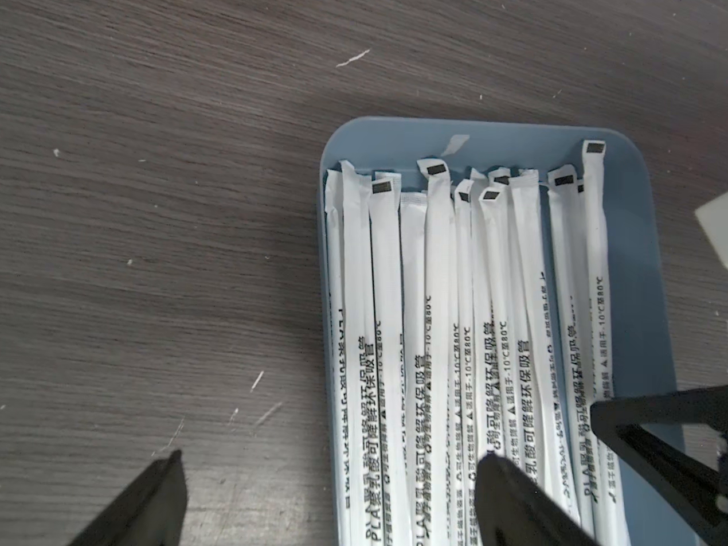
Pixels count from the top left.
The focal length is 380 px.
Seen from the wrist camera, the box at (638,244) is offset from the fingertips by 7.1 in right.
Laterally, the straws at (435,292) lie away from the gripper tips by 2.5 in right.
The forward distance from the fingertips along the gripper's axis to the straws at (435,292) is 4.6 in.
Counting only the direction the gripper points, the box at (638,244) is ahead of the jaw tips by 5.4 in.
